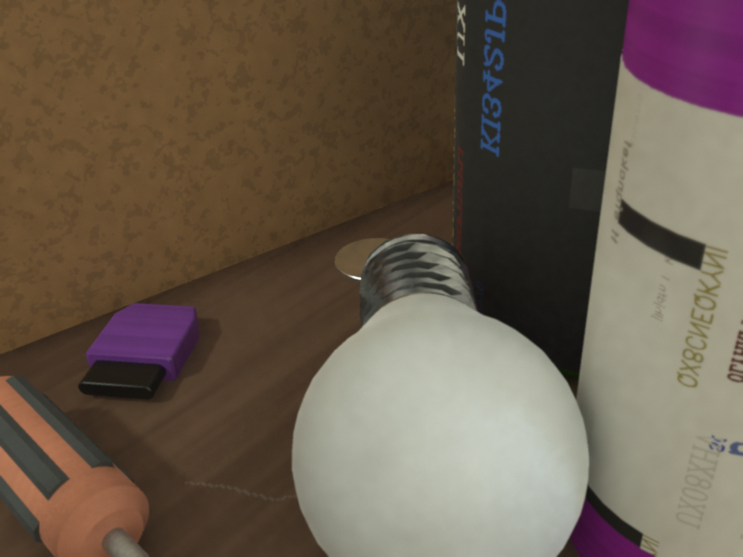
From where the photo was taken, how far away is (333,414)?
12.1 cm

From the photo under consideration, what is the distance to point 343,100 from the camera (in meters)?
0.241

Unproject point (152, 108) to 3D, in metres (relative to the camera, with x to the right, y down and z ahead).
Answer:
(-0.057, -0.044, 0.205)

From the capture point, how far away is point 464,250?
0.637 ft

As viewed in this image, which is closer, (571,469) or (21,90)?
(571,469)

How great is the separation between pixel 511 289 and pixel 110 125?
109 mm

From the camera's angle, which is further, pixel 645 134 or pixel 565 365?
pixel 565 365

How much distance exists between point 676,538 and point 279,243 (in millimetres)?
156

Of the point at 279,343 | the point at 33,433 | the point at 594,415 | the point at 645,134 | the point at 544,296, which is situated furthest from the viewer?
the point at 279,343

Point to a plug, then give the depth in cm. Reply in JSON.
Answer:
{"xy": [140, 350], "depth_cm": 19.4}

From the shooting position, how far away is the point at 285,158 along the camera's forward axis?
0.237 meters

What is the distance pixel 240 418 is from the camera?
7.20 inches

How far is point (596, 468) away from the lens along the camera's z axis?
133 millimetres

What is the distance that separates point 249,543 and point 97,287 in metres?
0.096

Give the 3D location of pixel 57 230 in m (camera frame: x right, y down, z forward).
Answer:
(-0.081, -0.012, 0.203)

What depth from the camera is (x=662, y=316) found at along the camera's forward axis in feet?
0.355

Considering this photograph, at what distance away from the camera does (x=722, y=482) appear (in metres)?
0.115
